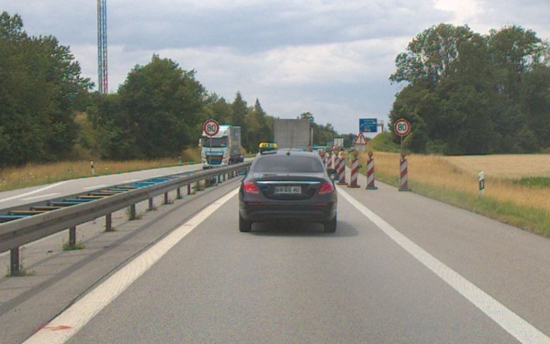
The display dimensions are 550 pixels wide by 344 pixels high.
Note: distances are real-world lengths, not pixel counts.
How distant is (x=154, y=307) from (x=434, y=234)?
10.0 m

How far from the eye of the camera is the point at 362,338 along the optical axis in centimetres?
893

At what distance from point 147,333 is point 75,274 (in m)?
4.59

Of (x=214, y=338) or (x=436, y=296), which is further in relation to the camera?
(x=436, y=296)

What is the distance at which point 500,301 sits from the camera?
35.9 feet

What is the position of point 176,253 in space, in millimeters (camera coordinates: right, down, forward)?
(-1397, 1111, 15731)

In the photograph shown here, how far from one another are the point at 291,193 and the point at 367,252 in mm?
3095

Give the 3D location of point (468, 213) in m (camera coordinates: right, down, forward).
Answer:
(4.59, 0.93, 25.86)

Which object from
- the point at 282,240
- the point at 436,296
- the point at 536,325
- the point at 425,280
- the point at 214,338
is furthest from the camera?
the point at 282,240

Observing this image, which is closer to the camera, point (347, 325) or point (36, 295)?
point (347, 325)

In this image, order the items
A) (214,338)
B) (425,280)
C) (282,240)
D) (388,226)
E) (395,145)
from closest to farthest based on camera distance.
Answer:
(214,338), (425,280), (282,240), (388,226), (395,145)

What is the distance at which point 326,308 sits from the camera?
10.4m

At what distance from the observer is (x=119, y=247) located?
17120 mm

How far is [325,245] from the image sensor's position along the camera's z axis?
56.8ft

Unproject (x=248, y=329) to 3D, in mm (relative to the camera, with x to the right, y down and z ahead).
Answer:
(-215, 1247, 9174)

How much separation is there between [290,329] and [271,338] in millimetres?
361

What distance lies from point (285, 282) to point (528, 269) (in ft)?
11.2

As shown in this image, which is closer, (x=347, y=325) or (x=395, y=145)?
(x=347, y=325)

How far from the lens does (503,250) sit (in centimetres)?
1652

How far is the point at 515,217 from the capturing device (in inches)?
920

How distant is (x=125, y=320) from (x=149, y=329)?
53 centimetres

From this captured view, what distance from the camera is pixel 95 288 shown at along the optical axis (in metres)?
11.8

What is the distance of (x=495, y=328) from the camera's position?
936cm
